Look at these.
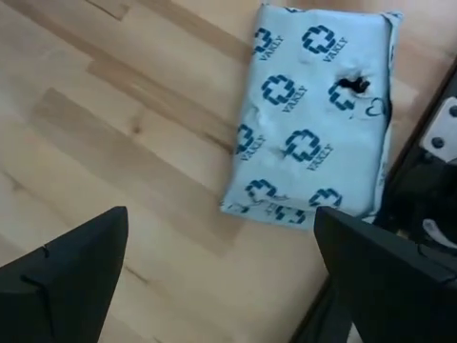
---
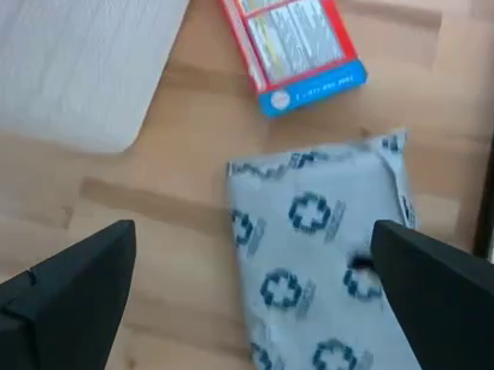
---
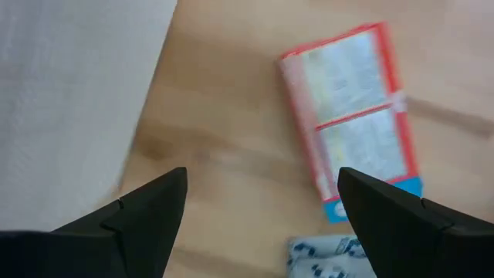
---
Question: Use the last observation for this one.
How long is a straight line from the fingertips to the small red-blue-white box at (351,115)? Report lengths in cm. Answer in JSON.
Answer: {"estimate_cm": 10.5}

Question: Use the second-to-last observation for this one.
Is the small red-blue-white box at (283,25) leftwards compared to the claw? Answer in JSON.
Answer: {"estimate": false}

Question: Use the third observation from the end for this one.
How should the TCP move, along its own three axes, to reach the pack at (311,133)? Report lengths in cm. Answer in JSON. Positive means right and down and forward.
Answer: {"right_cm": 7.3, "down_cm": -0.1, "forward_cm": 13.2}

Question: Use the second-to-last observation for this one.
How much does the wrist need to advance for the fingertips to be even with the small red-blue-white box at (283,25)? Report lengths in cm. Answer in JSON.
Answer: {"estimate_cm": 20.1}

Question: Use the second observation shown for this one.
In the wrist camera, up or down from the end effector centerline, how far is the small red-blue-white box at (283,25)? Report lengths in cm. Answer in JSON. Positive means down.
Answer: {"down_cm": -5.8}

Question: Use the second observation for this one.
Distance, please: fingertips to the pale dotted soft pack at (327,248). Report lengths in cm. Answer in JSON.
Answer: {"estimate_cm": 13.4}

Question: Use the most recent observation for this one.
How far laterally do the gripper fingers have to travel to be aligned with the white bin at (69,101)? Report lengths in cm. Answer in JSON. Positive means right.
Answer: {"right_cm": -15.6}

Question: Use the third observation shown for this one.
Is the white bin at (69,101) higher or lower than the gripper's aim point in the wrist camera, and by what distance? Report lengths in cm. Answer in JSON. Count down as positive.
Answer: {"down_cm": -1.3}

